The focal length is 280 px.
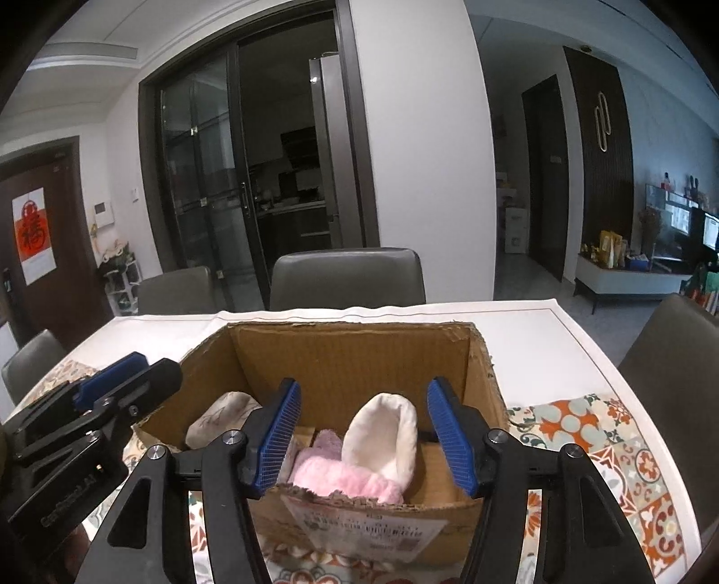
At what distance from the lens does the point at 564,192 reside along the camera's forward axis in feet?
6.371

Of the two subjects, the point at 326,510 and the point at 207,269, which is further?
the point at 207,269

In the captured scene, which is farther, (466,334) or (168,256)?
(168,256)

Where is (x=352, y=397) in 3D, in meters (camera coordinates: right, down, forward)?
(-0.011, 0.083, 0.253)

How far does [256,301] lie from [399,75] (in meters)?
1.588

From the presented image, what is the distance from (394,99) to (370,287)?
100.3 cm

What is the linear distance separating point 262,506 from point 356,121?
137.7cm

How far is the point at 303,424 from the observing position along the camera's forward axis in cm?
28.6

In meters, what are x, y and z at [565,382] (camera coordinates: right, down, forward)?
(0.283, 0.103, 0.304)

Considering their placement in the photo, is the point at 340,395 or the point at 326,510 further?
the point at 340,395

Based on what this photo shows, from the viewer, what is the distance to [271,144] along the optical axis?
2986 mm

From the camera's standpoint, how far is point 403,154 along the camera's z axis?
3.684 ft

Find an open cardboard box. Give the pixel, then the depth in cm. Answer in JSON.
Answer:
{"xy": [351, 355], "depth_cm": 23.1}

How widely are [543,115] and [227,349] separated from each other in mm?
3284

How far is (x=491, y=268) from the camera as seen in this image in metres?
1.305

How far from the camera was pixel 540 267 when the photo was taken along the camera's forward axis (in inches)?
104.35

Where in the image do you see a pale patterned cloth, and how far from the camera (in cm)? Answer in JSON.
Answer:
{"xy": [225, 413], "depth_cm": 20.5}

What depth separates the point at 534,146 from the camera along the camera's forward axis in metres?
2.280

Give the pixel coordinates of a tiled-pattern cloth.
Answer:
(629,449)

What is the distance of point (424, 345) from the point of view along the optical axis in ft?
0.701
